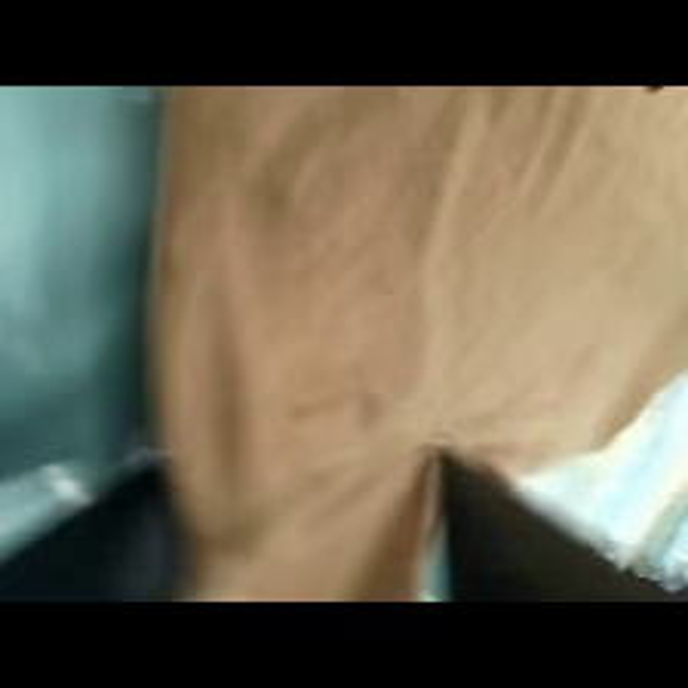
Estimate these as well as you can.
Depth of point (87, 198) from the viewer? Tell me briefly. Looks like 12.7 cm.
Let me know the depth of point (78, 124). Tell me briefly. I'd estimate 12.0 cm.
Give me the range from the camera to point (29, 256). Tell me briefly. That's 12.5 cm.
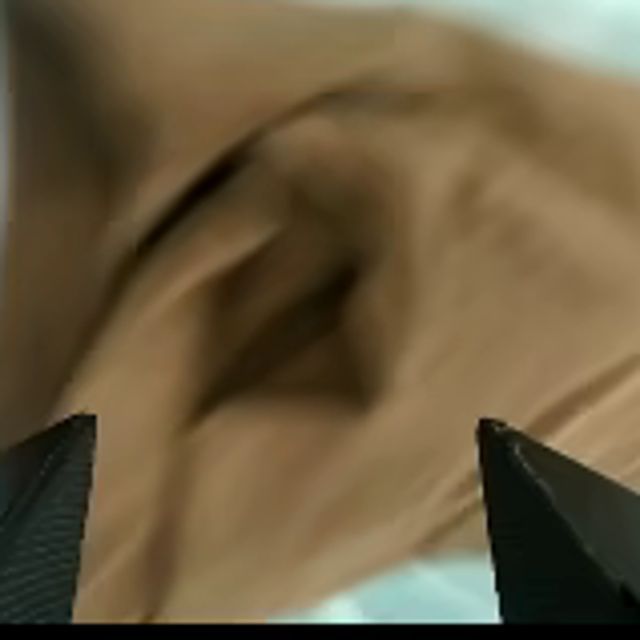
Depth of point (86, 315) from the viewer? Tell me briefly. Looks like 22.5 cm.
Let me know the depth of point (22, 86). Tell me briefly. I'd estimate 19.3 cm.
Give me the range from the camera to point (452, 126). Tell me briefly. That's 26.4 cm.
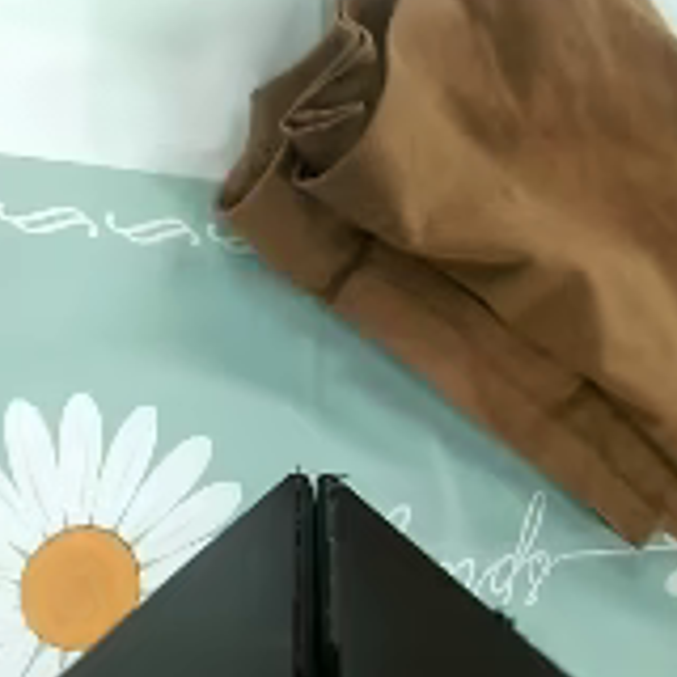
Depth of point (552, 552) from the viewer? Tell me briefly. Looks like 40.5 cm.
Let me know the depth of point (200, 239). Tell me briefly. I'd estimate 34.0 cm.
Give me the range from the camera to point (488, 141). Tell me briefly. That's 37.0 cm.
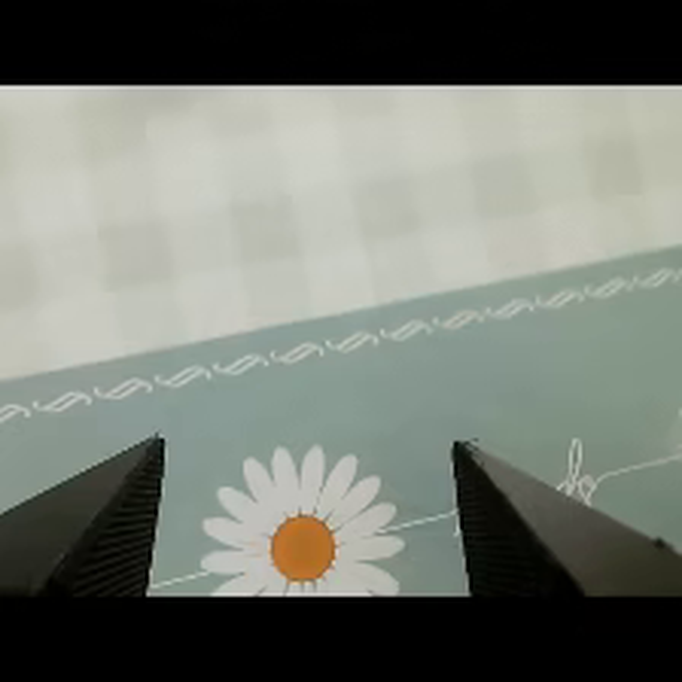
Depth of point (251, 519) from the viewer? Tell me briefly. Looks like 42.7 cm.
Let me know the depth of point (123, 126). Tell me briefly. I'd estimate 44.0 cm.
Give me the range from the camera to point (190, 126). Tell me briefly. That's 44.5 cm.
